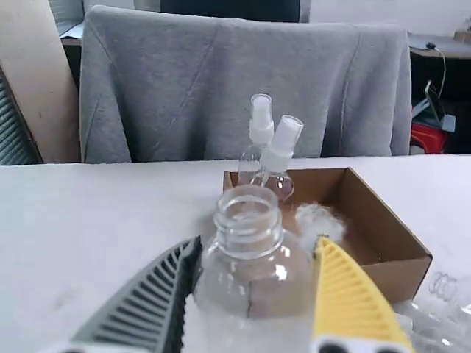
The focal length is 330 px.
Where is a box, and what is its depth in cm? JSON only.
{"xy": [378, 240], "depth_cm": 33.4}
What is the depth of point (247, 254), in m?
0.110
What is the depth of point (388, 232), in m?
0.319
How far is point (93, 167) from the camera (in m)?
0.465
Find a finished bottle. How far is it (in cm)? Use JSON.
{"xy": [272, 176], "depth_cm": 27.3}
